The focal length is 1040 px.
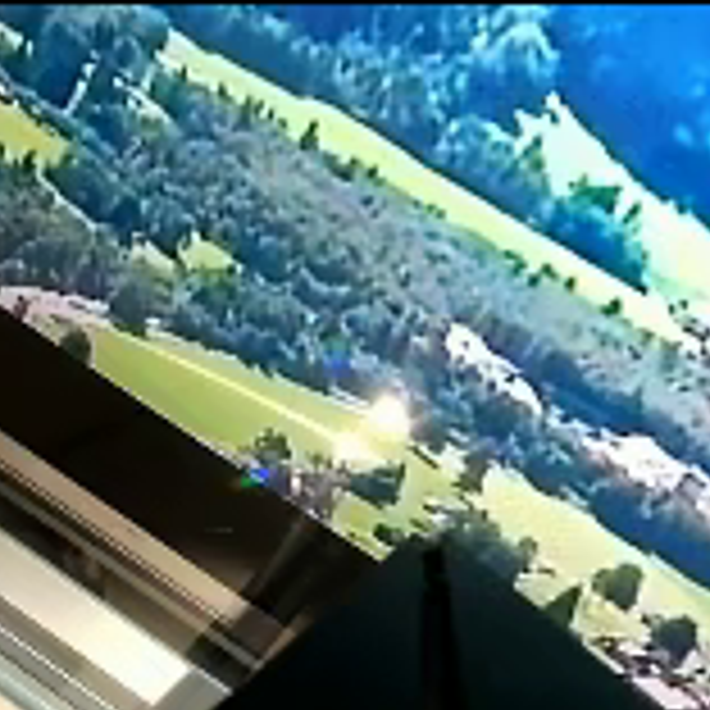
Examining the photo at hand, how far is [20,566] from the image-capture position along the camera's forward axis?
29.2cm

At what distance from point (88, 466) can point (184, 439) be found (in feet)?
0.10

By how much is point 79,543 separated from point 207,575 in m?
0.04

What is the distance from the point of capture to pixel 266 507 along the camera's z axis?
0.26m

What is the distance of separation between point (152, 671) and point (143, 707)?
0.046 ft

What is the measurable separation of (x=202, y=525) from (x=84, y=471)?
0.04 meters

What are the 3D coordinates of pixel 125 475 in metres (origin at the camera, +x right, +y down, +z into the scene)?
(-0.061, 0.032, 0.271)

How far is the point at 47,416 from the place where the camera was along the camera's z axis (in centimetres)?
27.2

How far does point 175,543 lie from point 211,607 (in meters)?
0.02

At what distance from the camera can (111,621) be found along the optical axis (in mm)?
288

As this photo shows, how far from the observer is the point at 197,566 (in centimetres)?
27.3

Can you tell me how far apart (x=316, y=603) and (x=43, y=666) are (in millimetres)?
95

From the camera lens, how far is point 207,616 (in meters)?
0.28

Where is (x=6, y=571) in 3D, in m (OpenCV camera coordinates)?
(-0.101, 0.063, 0.294)

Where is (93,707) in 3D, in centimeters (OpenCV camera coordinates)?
(-7.8, 10.5, 30.0)

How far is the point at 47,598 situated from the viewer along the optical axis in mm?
292

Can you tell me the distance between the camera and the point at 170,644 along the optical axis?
0.28 m

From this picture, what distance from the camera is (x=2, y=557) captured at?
0.29 metres
